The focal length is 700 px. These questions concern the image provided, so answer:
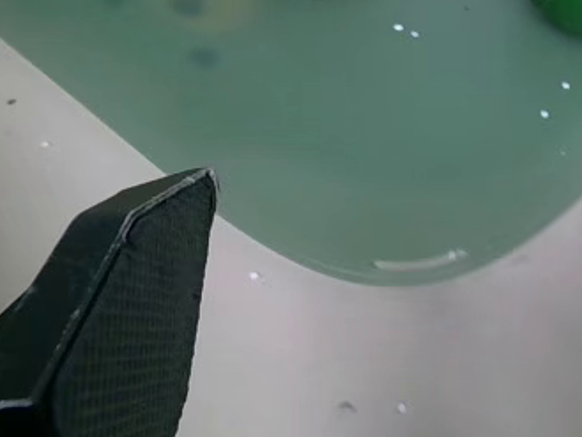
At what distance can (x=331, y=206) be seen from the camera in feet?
0.70

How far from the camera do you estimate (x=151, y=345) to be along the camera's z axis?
79 millimetres

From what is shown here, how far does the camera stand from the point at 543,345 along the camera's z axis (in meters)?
0.18

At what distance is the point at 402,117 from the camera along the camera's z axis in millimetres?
226

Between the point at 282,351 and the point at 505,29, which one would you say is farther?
the point at 505,29

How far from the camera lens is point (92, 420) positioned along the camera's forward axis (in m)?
0.07

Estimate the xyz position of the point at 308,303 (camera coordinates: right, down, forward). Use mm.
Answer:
(5, 23, 198)

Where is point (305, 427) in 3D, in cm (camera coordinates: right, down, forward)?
(0.4, 5.1, 18.0)

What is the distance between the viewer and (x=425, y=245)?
200 mm

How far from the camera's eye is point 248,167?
0.739 ft

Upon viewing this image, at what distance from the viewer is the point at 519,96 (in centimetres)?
22.3

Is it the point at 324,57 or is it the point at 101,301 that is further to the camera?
the point at 324,57

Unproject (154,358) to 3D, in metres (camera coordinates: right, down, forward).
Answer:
(-0.014, 0.015, 0.079)

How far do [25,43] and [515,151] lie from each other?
187 mm

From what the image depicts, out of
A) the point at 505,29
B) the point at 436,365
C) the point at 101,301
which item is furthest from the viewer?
the point at 505,29

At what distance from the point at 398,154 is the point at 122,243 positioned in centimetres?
15.5

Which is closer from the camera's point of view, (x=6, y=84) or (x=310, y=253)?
(x=310, y=253)

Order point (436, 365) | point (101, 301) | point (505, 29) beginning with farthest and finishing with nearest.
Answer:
point (505, 29) > point (436, 365) > point (101, 301)

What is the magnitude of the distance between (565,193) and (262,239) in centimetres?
9.1

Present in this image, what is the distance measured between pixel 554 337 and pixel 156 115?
0.15 m

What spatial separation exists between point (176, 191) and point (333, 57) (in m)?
0.17

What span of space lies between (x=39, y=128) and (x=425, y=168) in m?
0.13

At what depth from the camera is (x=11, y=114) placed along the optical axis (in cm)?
25.5
